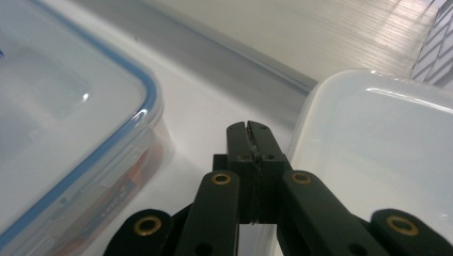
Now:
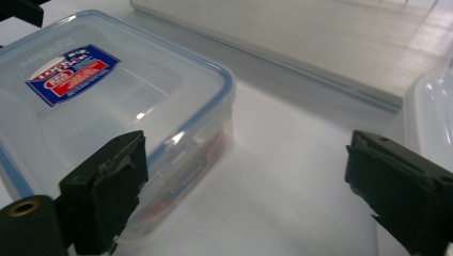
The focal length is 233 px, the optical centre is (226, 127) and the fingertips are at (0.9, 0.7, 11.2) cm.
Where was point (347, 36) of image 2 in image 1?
[313, 23]
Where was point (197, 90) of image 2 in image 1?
[109, 101]
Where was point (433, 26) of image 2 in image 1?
[402, 16]
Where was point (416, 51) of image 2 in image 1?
[381, 47]
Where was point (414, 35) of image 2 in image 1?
[382, 26]
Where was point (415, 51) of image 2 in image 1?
[380, 47]
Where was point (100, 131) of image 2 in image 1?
out of view
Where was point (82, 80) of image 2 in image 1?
out of view
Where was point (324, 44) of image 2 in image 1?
[286, 30]
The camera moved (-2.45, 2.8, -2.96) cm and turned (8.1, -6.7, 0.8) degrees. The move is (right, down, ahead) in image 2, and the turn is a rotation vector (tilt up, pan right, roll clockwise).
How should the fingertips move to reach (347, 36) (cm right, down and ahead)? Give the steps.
In image 1: (313, 23)
Lens distortion: small
With the camera's turn undone = (313, 23) rotated by (-8.1, 6.7, -0.8) degrees = (339, 55)
Shift in y = 55 - 36 = 19 px
Pixels from centre = 55 - 127 = -72 px
Depth = (focal length * move down - pixels from centre * move ahead) / shift = (233 * 2.8 - (-72) * (-2.96)) / 19 = (652.4 - 213.12) / 19 = 439.28 / 19 = 23.1 cm
Right of the camera ≈ 12.2 cm
Down from the camera ≈ -9.1 cm
From the fingertips = (right, down, depth) - fingertips = (12.2, -9.1, 23.1) - (0.9, 0.7, 11.2) = (11.3, -9.8, 11.9) cm
If I closed now, would that point be between the fingertips? no
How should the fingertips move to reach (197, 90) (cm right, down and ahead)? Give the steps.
In image 1: (109, 101)
Lens distortion: small
With the camera's turn undone = (109, 101) rotated by (-8.1, 6.7, -0.8) degrees = (142, 136)
Shift in x = 142 - 197 = -55 px
Pixels from centre = 142 - 226 = -84 px
Depth = (focal length * move right - pixels from centre * move ahead) / shift = (233 * (-2.45) - (-84) * (-2.96)) / (-55) = (-570.85 - 248.64) / (-55) = -819.49 / (-55) = 14.9 cm
Right of the camera = (x - centre x) * depth / focal length = (197 - 226) * 14.9 / 233 = -1.9 cm
Down from the camera = (y - centre y) * depth / focal length = (90 - 127) * 14.9 / 233 = -2.4 cm
From the fingertips = (right, down, depth) - fingertips = (-1.9, -2.4, 14.9) - (0.9, 0.7, 11.2) = (-2.8, -3.1, 3.7) cm
If I closed now, would that point be between the fingertips? no
